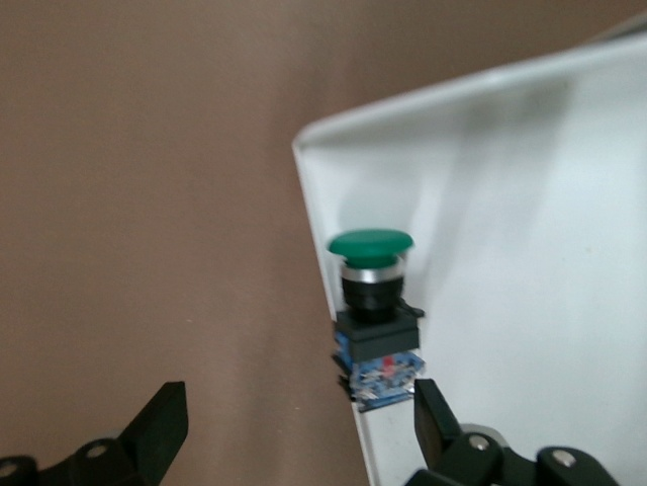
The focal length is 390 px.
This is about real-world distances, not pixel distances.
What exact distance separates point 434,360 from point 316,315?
0.090 m

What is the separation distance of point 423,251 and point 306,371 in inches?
5.04

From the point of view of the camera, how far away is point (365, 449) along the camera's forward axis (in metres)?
0.305

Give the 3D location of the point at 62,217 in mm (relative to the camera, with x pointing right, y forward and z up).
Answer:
(-186, 274, 19)

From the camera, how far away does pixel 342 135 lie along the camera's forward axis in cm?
25.5

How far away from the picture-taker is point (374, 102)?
256mm

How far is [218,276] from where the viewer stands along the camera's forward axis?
0.285 m

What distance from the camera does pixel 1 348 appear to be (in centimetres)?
29.4

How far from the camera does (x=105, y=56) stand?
0.251 metres

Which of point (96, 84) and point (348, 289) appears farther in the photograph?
point (96, 84)

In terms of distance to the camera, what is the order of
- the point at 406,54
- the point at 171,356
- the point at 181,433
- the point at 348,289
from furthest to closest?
the point at 171,356 → the point at 406,54 → the point at 348,289 → the point at 181,433

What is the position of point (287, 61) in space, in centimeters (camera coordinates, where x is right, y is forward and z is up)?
(-2.5, 25.3, 11.9)

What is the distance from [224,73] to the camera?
0.833ft

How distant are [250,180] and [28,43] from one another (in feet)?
0.533

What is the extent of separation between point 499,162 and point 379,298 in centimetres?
11.7

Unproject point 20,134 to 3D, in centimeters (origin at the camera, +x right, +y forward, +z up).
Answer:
(-20.5, 26.0, 7.4)

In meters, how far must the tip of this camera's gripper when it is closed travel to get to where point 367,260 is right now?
0.081

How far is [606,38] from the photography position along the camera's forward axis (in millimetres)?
246

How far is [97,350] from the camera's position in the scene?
0.295 metres

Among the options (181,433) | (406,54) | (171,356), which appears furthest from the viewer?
(171,356)

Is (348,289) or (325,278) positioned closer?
(348,289)

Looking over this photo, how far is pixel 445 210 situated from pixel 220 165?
0.504 feet

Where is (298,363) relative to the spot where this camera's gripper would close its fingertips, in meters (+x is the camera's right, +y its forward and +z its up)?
(-0.010, 0.136, -0.032)

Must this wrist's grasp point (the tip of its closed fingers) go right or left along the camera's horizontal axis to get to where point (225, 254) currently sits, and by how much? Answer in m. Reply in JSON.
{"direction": "left", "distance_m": 0.061}

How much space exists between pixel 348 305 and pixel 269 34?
0.178m

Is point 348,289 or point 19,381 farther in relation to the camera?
point 19,381

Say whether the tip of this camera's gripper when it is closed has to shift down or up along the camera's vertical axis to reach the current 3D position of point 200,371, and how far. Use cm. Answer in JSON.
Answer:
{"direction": "down", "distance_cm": 3.8}
